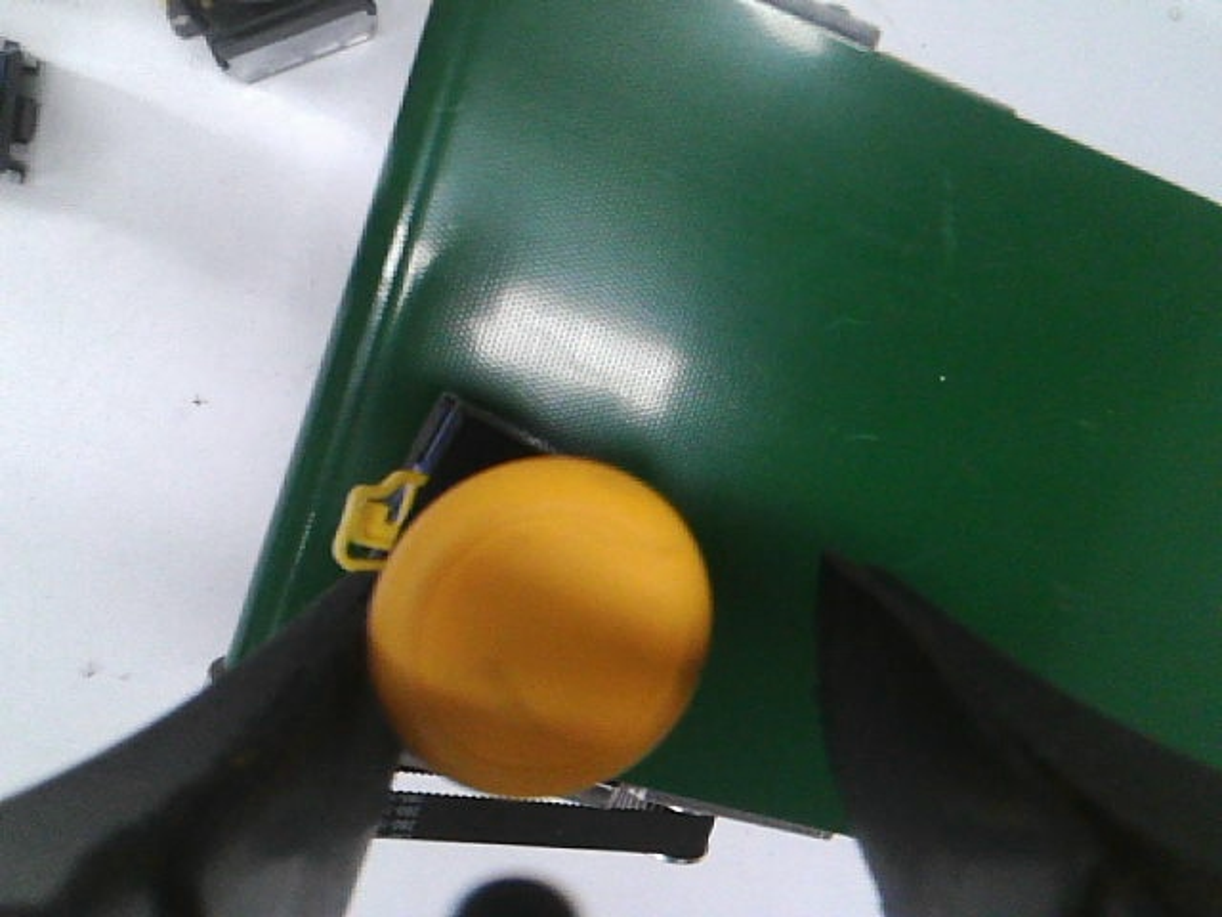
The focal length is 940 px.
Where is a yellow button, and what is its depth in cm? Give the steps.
Pixel: (541, 619)
Opposite edges: (371, 626), (709, 626)
Span in pixels = 709 − 371 = 338 px
Physical span ≈ 3.9 cm
Distance = focal length × physical span / span in pixels = 940 × 3.9 / 338 = 10.8 cm
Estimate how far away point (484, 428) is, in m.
0.17
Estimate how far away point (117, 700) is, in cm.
24.0
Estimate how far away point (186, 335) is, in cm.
23.1
